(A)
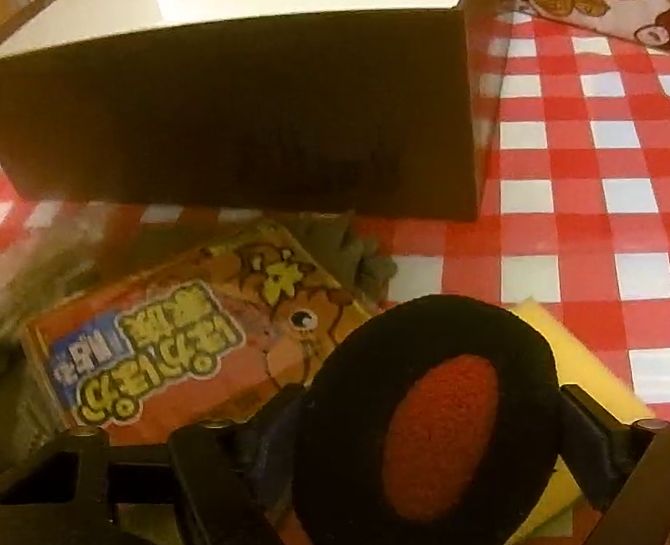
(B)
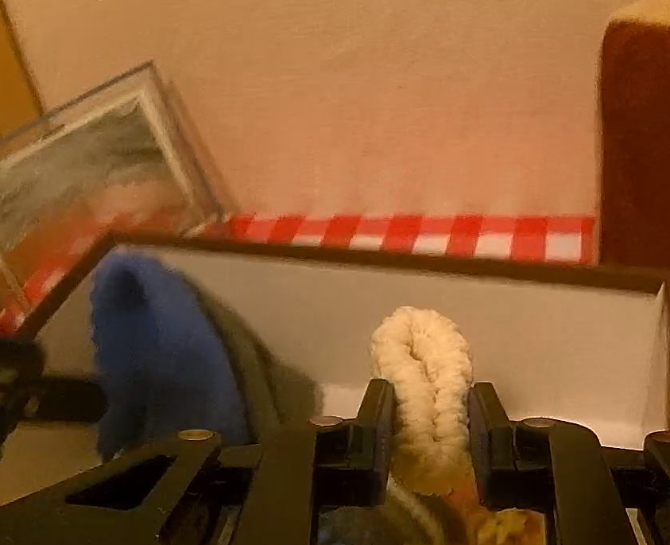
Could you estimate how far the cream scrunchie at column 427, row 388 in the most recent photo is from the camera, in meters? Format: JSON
{"value_m": 0.137}
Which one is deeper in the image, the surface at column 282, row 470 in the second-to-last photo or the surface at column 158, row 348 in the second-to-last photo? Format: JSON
{"value": "surface at column 158, row 348 in the second-to-last photo"}
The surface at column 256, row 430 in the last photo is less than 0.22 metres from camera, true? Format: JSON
{"value": false}
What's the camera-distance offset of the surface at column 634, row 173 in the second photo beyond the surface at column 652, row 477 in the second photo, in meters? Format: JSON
{"value_m": 0.145}
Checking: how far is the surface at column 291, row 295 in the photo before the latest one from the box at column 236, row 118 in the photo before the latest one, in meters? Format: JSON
{"value_m": 0.094}
